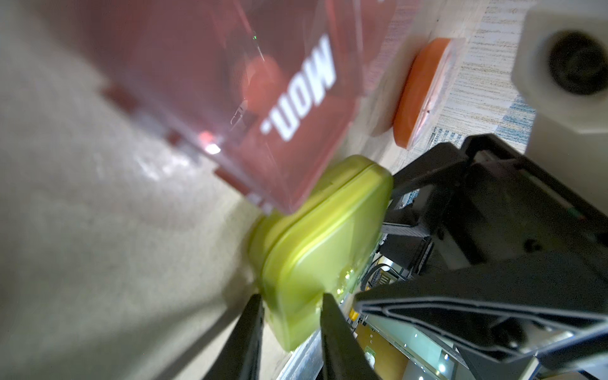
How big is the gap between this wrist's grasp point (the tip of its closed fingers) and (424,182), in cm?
9.9

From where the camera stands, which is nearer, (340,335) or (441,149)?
(340,335)

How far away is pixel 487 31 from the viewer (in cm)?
39.5

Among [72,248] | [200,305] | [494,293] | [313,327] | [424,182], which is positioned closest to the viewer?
[72,248]

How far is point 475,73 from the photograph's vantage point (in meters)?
0.437

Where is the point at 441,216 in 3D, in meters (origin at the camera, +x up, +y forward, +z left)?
(-0.021, 0.151, -0.105)

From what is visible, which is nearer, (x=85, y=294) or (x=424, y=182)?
(x=85, y=294)

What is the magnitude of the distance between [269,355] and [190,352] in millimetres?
107

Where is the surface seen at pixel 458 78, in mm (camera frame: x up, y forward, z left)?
(216, 461, -357)

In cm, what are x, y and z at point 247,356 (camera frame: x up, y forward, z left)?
(-4.7, 6.1, 1.3)

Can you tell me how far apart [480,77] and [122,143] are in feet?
1.990

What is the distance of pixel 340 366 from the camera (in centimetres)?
6.4

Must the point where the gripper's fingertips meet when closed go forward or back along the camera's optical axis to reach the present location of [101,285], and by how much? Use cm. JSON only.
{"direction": "back", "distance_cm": 5.6}

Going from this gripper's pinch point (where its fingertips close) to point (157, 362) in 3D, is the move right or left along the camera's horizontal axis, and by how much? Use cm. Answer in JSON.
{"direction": "left", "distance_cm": 3.8}

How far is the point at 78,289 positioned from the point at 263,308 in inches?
2.45

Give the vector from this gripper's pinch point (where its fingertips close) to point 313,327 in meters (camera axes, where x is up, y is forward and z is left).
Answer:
(-0.017, 0.011, -0.010)

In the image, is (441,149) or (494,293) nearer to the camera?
(494,293)

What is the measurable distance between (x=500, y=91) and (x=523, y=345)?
0.510 m

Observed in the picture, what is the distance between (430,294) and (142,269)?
11.0 cm

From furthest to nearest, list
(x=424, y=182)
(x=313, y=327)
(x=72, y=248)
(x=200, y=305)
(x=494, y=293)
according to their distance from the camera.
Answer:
(x=424, y=182) → (x=313, y=327) → (x=494, y=293) → (x=200, y=305) → (x=72, y=248)

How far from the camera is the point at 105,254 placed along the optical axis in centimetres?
3.8

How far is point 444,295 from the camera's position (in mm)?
92

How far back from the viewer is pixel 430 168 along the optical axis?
0.414 ft

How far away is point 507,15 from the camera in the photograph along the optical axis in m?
0.372

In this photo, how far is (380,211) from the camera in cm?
10.5

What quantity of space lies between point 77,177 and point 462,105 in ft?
2.075

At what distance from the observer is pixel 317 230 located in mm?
71
